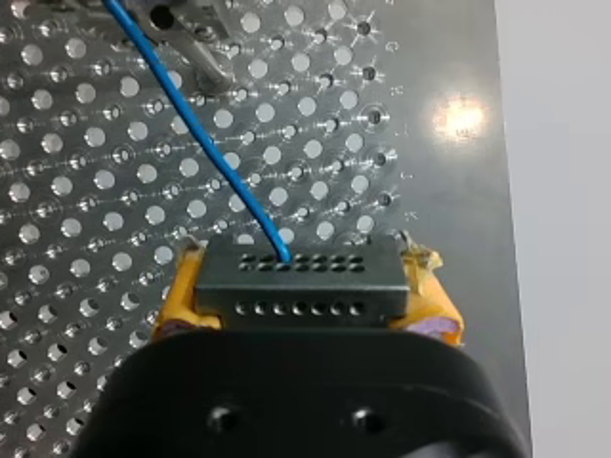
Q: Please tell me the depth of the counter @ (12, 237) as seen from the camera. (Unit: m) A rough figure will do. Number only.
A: 0.30
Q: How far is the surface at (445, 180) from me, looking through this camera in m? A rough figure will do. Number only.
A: 0.31
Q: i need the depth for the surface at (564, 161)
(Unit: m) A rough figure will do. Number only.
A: 0.33
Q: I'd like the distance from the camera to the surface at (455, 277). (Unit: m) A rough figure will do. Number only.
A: 0.31
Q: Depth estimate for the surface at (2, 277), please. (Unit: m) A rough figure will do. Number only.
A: 0.30
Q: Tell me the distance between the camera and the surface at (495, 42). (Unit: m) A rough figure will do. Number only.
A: 0.30
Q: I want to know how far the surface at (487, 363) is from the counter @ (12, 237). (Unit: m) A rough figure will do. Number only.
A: 0.26
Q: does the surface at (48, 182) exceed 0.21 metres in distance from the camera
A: yes
